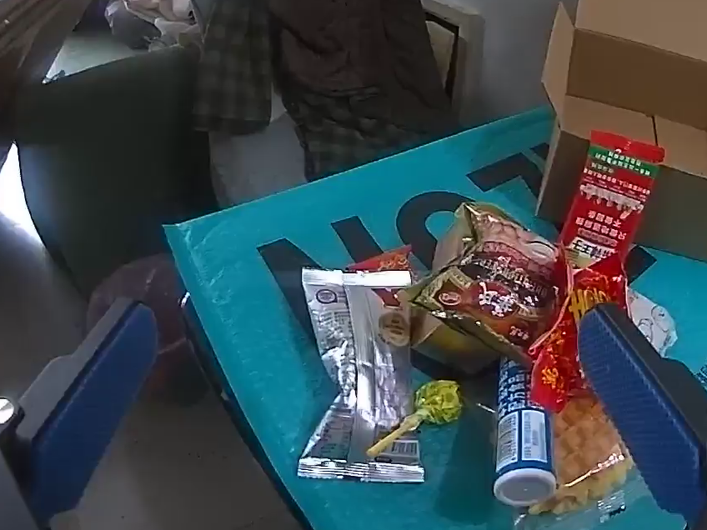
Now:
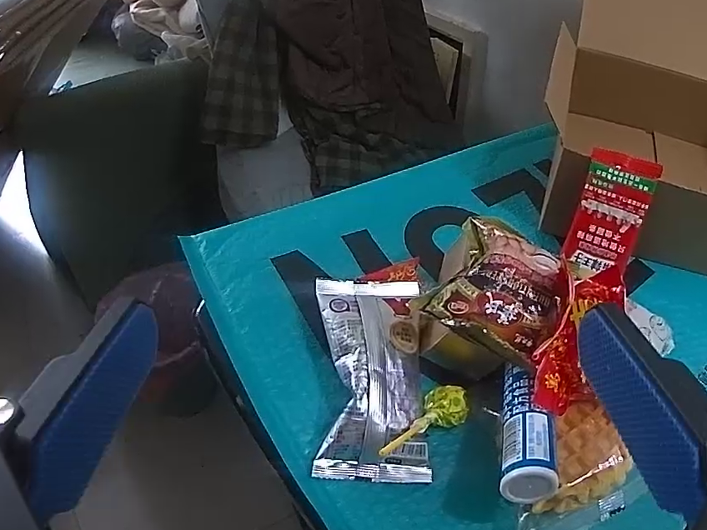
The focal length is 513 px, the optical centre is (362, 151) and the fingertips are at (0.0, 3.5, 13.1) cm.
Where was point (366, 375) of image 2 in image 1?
[353, 370]
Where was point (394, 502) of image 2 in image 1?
[385, 503]
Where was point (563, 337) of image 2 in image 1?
[561, 330]
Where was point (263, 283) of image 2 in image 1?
[250, 273]
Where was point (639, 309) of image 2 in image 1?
[640, 299]
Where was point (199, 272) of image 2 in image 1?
[184, 261]
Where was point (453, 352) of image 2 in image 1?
[446, 345]
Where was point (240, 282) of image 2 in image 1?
[227, 272]
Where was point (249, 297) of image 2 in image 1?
[236, 287]
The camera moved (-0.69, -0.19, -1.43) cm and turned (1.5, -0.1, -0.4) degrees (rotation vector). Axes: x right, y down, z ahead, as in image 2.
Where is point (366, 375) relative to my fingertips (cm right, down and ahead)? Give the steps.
Match in image 1: (353, 370)
Lens distortion: large, but it has little effect on this depth
Corrected for the turn = (353, 370) rotated by (-1.5, 0.1, 0.4) degrees = (352, 386)
Disparity in x = 352 - 366 = -14 px
Pixels from centre = 352 - 362 = -10 px
Depth = (focal length * move right - pixels from centre * move ahead) / disparity = (513 * (-0.69) - (-10) * (-1.43)) / (-14) = (-353.97 - 14.3) / (-14) = -368.27 / (-14) = 26.3 cm
Right of the camera ≈ 0.2 cm
Down from the camera ≈ 12.3 cm
From the fingertips = (right, down, depth) - fingertips = (0.2, 12.3, 26.3) - (0.0, 3.5, 13.1) = (0.2, 8.8, 13.2) cm
Between the fingers? no
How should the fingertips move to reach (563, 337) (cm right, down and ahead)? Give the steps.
Match in image 1: (561, 330)
Lens distortion: too large to triangulate
Depth by eye ≈ 24.6 cm
Right of the camera ≈ 10.7 cm
Down from the camera ≈ 9.9 cm
From the fingertips = (right, down, depth) - fingertips = (10.7, 9.9, 24.6) - (0.0, 3.5, 13.1) = (10.7, 6.4, 11.5) cm
Between the fingers? no
